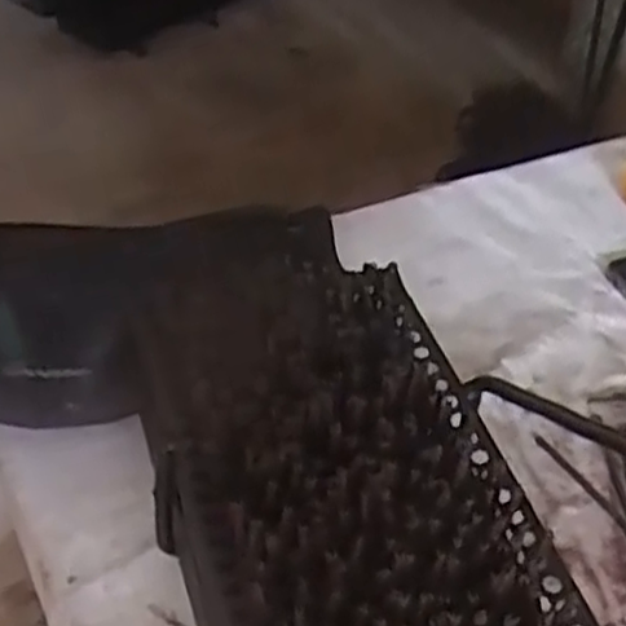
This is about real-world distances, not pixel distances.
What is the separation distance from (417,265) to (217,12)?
1.955 m

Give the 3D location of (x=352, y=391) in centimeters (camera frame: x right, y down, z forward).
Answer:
(1.7, 3.4, 40.7)

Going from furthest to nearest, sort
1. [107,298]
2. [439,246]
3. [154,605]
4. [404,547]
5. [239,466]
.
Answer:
[439,246]
[107,298]
[154,605]
[239,466]
[404,547]

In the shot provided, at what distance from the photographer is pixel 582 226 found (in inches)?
28.11

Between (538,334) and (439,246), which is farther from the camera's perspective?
(439,246)

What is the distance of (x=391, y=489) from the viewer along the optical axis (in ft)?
1.208

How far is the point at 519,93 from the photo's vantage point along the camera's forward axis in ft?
5.570

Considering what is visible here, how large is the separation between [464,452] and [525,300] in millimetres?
273

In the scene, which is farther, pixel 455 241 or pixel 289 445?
pixel 455 241

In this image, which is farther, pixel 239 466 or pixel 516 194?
pixel 516 194

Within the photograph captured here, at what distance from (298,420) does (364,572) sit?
7.7cm

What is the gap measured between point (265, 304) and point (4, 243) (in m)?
0.174

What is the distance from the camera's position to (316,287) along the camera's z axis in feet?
1.510

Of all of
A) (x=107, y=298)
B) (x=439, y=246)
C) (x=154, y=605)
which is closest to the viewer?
(x=154, y=605)

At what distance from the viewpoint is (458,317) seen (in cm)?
62.2

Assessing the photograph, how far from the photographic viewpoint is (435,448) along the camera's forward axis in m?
0.387

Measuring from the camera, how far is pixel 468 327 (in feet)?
2.021

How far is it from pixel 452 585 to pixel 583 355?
0.302 meters

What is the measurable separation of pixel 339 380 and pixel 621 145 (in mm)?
470

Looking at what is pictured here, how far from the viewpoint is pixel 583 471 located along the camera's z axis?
1.741ft

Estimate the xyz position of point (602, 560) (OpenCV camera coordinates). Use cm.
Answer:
(15.3, 13.1, 48.5)

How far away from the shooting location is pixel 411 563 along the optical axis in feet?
1.125

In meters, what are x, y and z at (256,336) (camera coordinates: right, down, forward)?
(-0.025, 0.011, 0.426)
